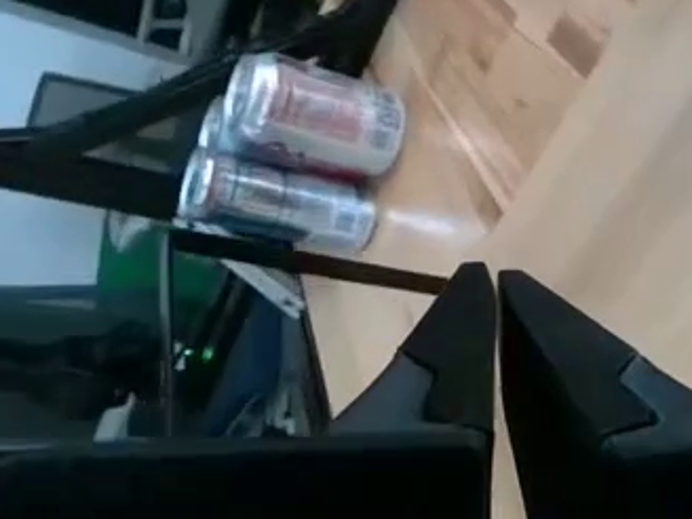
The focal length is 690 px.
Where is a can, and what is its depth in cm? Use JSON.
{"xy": [315, 121], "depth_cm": 47.1}
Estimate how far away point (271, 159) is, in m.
0.491
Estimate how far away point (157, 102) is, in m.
0.578
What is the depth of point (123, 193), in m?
0.604
